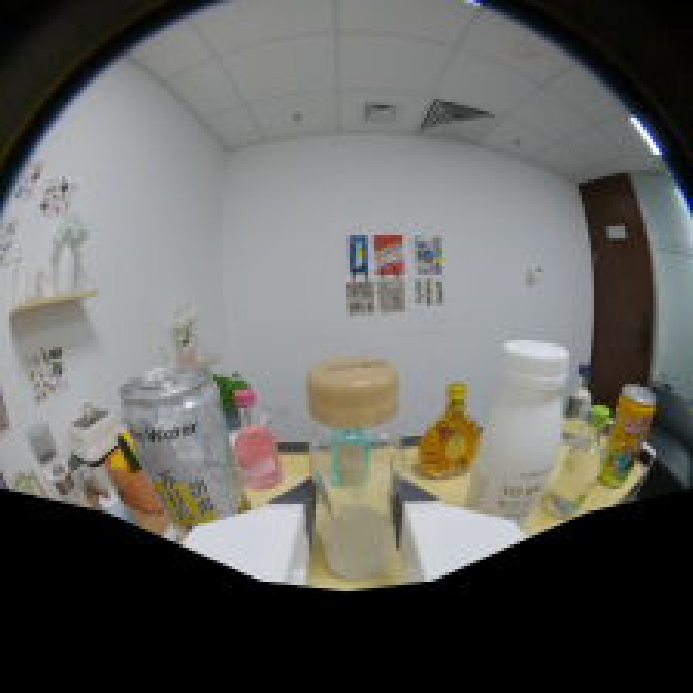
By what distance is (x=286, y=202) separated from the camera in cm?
175.4

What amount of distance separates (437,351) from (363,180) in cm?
141.0

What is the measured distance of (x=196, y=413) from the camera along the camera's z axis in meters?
0.102

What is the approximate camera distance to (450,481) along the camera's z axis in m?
0.228

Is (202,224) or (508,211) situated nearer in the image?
(202,224)

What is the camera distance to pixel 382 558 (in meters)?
0.104

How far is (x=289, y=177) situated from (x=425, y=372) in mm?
1830

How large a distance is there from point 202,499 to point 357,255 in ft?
6.218

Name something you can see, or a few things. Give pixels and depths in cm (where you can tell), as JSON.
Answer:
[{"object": "yellow can", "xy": [626, 434]}, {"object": "wall shelf", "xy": [51, 301]}, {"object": "clear green-capped bottle", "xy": [580, 465]}, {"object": "yellow table", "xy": [450, 493], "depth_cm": 20.9}, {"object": "amber bottle", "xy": [453, 437], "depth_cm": 22.4}, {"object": "silver can", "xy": [177, 450], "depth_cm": 9.4}]

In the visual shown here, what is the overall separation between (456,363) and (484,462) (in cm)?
203.9

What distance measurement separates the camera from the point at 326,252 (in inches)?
72.30

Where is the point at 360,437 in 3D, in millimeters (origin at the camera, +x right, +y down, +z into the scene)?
(5, 31, 91)

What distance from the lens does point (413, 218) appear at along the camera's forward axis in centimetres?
178.7

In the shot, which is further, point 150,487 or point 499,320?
point 499,320

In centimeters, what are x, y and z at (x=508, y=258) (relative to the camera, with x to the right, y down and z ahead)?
(133.0, -74.0, 183.9)

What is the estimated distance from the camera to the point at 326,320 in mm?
1932

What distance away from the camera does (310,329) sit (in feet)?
6.378

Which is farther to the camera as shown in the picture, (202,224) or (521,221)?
(521,221)
